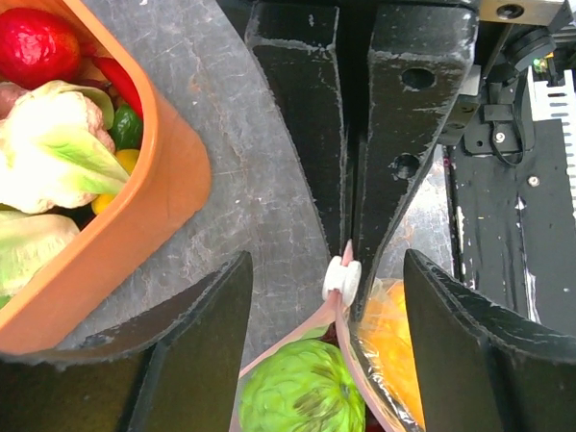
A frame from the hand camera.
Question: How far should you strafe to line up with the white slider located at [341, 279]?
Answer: right: 0.5 cm

